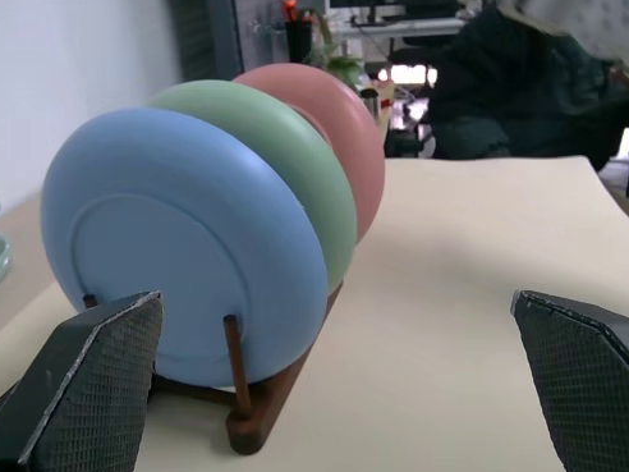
Identify the one closer to the camera: the spot at <598, 198> or the spot at <145, 142>.
the spot at <145, 142>
Which sits closer to the camera, the spot at <224, 317> or the spot at <21, 409>, in this frame?
the spot at <21, 409>
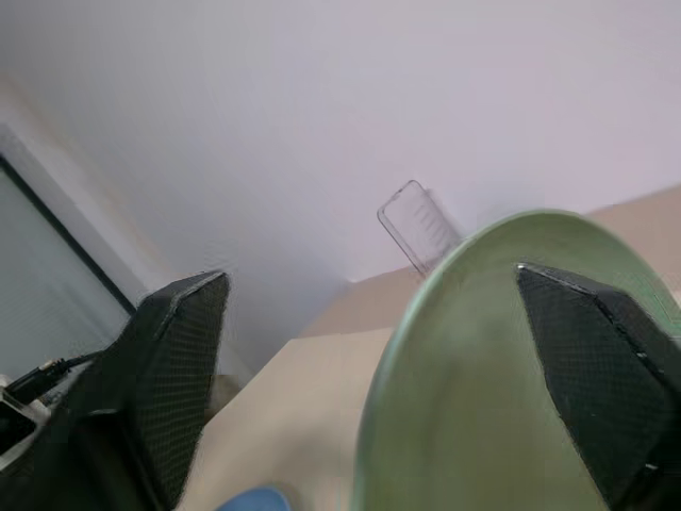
Identify the one closer to the camera: the spot at <208, 293> or the spot at <447, 474>.
the spot at <208, 293>
Which sits closer to the camera, the spot at <527, 236> or the spot at <429, 401>, in this frame?
the spot at <429, 401>
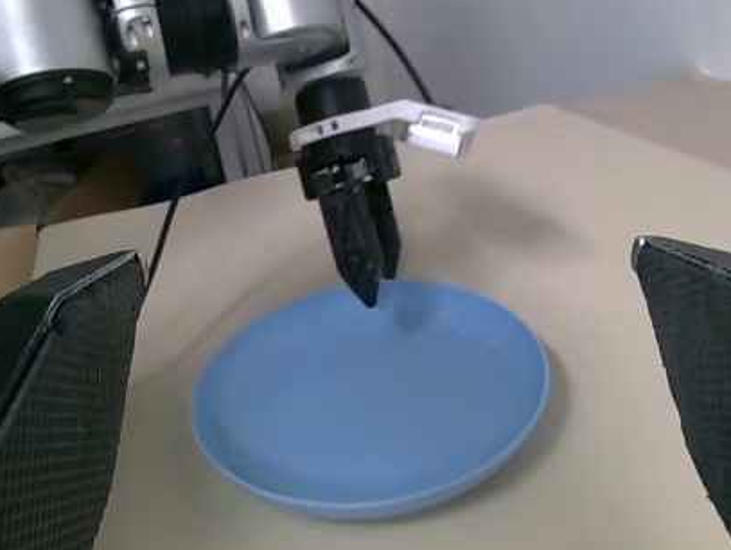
Identify the one closer to the camera: the spot at <108, 236> or the spot at <406, 324>.
the spot at <406, 324>
Which sits closer to the camera, the spot at <40, 301> or the spot at <360, 144>, in this frame?
the spot at <40, 301>
